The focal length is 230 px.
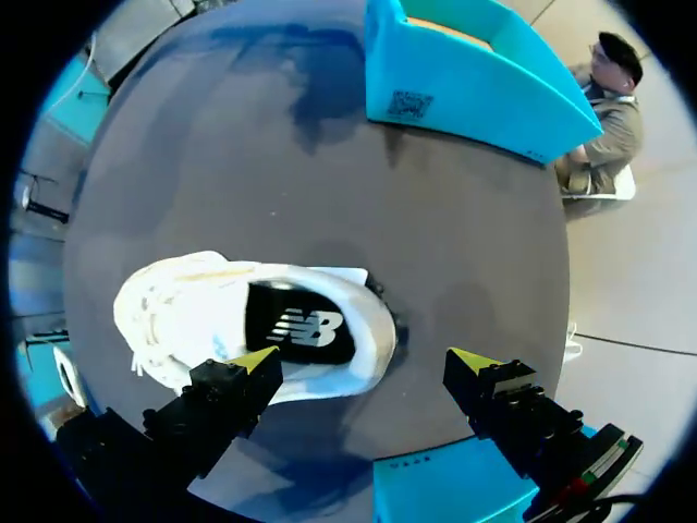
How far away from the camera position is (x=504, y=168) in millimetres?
254

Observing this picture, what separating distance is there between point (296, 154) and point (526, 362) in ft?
1.305

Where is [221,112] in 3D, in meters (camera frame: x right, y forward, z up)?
(-0.187, 0.205, 0.203)

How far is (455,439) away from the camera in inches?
8.94

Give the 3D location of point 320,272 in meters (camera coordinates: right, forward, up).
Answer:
(-0.027, 0.139, -0.003)

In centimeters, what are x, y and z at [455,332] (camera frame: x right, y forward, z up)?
(10.1, 23.2, -7.1)

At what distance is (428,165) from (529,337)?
0.871 feet

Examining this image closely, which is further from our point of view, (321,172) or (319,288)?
(321,172)

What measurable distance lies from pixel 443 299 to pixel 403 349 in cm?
6.7

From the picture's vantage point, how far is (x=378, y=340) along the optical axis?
105mm

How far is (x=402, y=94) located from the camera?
178 mm

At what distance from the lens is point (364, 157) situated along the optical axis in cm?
22.7

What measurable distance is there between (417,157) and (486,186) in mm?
96

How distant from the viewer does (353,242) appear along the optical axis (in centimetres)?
22.1

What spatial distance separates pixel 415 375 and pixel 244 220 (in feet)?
0.790

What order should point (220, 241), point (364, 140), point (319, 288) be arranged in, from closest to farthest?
point (319, 288)
point (220, 241)
point (364, 140)

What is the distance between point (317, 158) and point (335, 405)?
262 millimetres

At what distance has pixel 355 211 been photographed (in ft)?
0.731

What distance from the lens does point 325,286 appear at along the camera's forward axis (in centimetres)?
13.0

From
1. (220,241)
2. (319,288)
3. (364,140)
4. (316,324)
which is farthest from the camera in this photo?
(364,140)

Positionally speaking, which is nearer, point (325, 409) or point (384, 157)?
point (325, 409)

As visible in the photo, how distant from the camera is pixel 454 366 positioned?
9.2cm
